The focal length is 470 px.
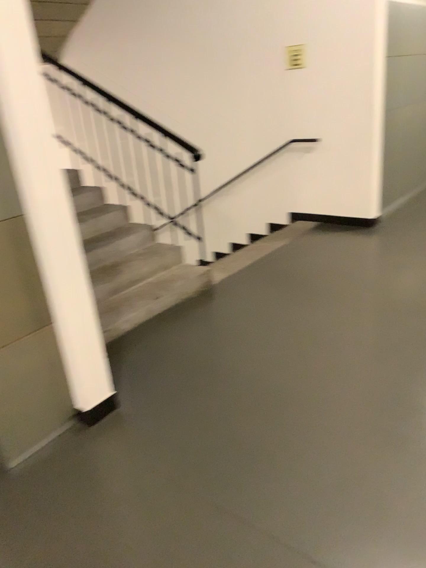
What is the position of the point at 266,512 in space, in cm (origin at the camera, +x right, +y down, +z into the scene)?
(20, 87, 175)

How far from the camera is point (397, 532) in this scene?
164 centimetres

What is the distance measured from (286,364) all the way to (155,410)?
2.58 feet

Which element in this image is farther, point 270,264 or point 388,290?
point 270,264

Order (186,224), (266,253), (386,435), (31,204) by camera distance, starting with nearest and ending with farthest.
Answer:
1. (31,204)
2. (386,435)
3. (186,224)
4. (266,253)

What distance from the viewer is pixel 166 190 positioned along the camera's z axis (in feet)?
13.3

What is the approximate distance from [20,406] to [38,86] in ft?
4.39

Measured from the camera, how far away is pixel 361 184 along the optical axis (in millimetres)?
4801

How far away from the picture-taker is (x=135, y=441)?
2195 millimetres

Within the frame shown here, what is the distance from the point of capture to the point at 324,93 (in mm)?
4719

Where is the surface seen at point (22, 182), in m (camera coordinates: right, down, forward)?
(-0.77, -0.39, 1.90)

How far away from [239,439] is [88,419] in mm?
761

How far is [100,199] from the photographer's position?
13.8 feet

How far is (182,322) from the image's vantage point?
10.8 feet

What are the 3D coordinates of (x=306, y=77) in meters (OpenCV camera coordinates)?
(0.94, -2.00, 4.71)

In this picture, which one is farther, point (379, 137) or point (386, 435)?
point (379, 137)

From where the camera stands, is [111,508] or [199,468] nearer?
[111,508]

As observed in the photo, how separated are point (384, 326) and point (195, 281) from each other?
145 cm

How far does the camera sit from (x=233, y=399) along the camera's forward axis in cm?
242

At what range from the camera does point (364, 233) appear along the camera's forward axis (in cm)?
474

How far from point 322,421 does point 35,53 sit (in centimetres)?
196

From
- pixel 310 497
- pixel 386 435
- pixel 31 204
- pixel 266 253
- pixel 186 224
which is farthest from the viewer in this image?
pixel 266 253

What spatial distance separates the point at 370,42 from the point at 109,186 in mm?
2714
